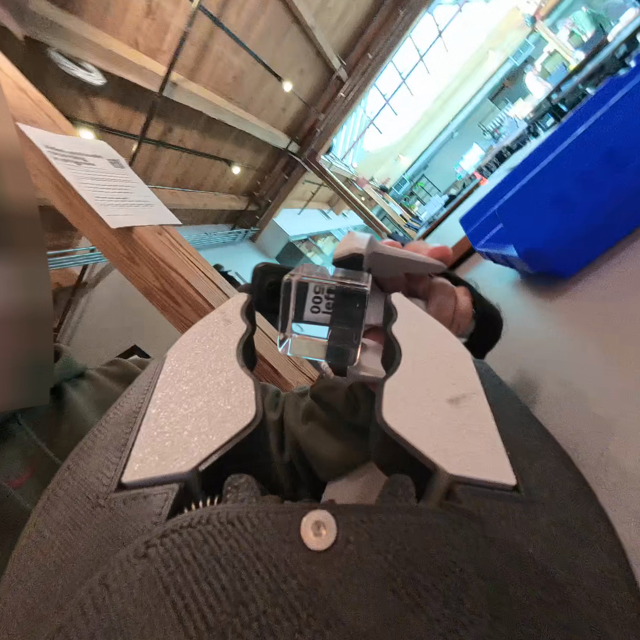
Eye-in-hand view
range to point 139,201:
1.06 m
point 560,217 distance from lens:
0.29 m
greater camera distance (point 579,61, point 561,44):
point 561,44
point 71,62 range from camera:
1.96 m
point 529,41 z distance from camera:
4.64 m
